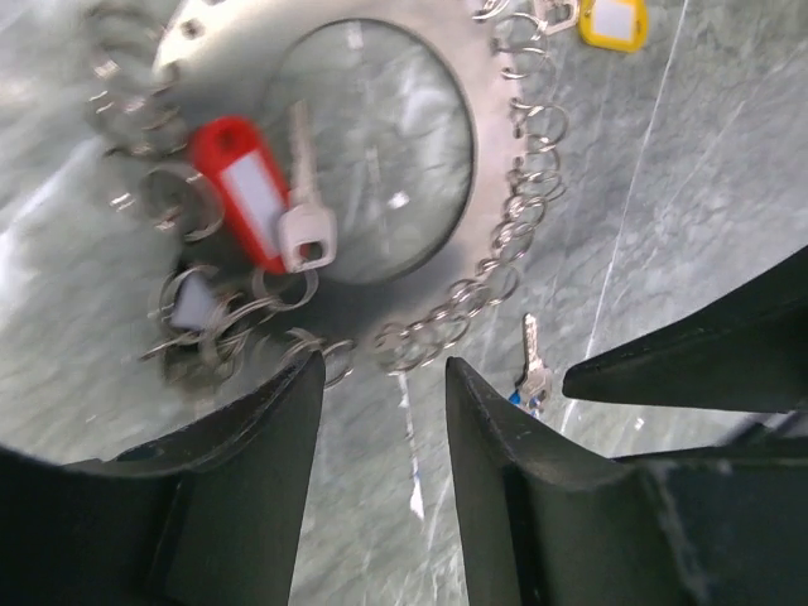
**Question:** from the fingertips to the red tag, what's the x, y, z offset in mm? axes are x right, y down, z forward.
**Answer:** (-42, -60, -12)

